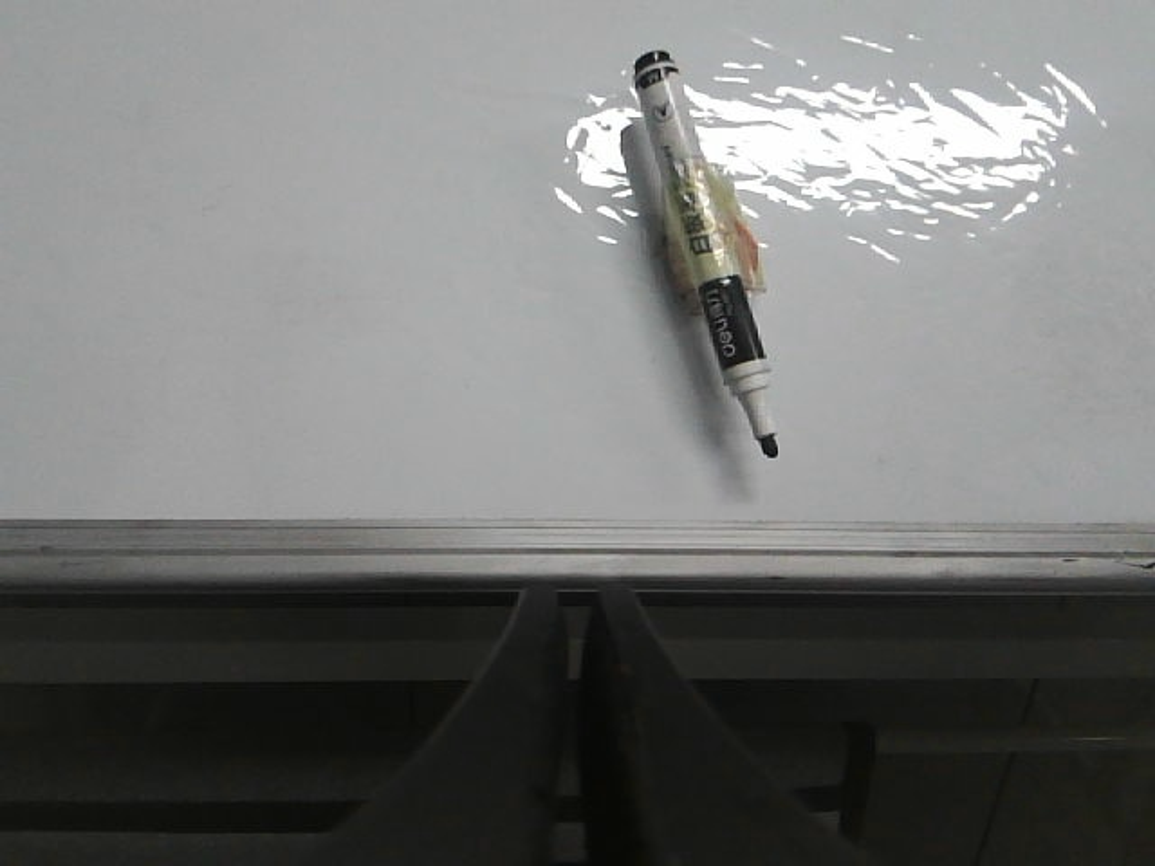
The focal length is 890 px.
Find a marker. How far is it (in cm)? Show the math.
Location: (699, 233)
Opposite edges: (687, 261), (734, 248)
Span in pixels = sqrt((734 - 687)^2 + (261 - 248)^2) = 49 px
Real span: about 1.5 cm
Depth = focal length * real span / span in pixels = 890 * 1.5 / 49 = 27.2 cm
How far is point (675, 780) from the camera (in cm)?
7.2
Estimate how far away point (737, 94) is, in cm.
32.6
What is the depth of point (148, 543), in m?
0.265
